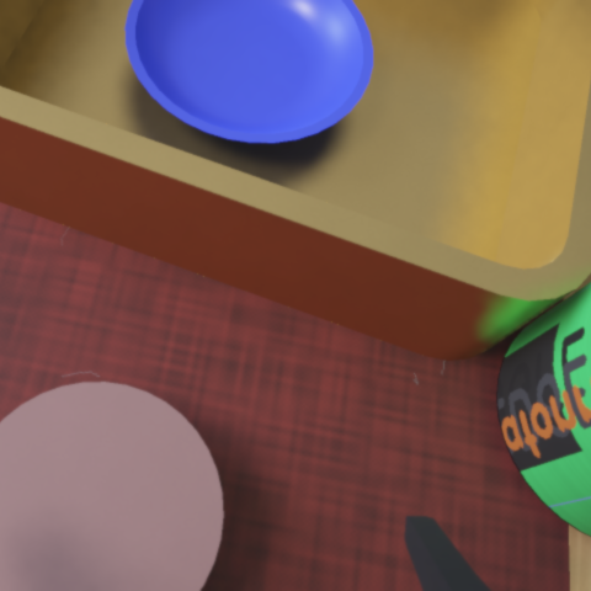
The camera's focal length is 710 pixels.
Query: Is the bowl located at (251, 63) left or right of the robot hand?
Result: right
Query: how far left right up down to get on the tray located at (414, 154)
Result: 0.074 meters right / 0.049 meters up
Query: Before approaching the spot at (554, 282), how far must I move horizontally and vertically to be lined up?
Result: 0.089 meters right / 0.026 meters up
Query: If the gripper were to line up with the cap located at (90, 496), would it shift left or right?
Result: left
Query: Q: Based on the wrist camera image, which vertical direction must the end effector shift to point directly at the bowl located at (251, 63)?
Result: up
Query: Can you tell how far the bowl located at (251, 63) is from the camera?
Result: approx. 0.222 meters
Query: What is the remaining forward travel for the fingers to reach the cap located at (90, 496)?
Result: approx. 0.033 meters
